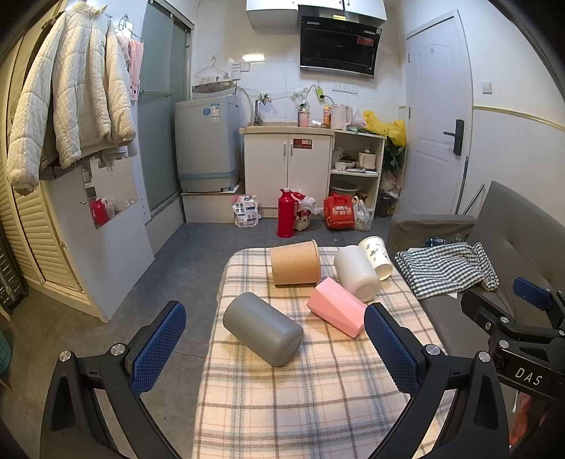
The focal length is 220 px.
**Between the plaid-covered table at (318, 406) and the red thermos at (285, 212), how far is it? I need it in centimeters. No need to be exact. Answer in a sentence.**
The red thermos at (285, 212) and the plaid-covered table at (318, 406) are 141 cm apart.

**At what distance from the camera does the plaid-covered table at (318, 406) appear? I need it in centimeters. No need to be exact. Answer in a sentence.**
Seen from the camera, the plaid-covered table at (318, 406) lies at a depth of 22 cm.

**Kindly provide the distance between the grey cup at (262, 329) and the pink faceted cup at (338, 311). I need it in centimeters. No need to be exact. Answer in a sentence.**
The segment joining the grey cup at (262, 329) and the pink faceted cup at (338, 311) has a length of 12 cm.

**Is the pink faceted cup at (338, 311) nearer to the point the photo was taken from than the spot at (238, 102)?**
yep

**For the log: distance between the brown paper cup at (296, 262) and the spot at (424, 228)? I need it in centimeters. No need to be exact. Answer in a sentence.**
From the brown paper cup at (296, 262) to the spot at (424, 228) it is 87 cm.

**Work out how far the cabinet at (288, 169) is from the camera's viewpoint. I need it in centimeters. No need to be exact. Answer in a sentence.**
Relative to the camera, the cabinet at (288, 169) sits at a depth of 172 cm.

**How far is the red thermos at (285, 212) from me, looking through this camera? I need it in centimeters. No need to be exact. Answer in a sentence.**
The scene depth at the red thermos at (285, 212) is 156 cm.

**For this image, determine the depth of the white cup at (356, 272). I need it in centimeters. No need to be exact. Answer in a sentence.**
Relative to the camera, the white cup at (356, 272) sits at a depth of 38 cm.

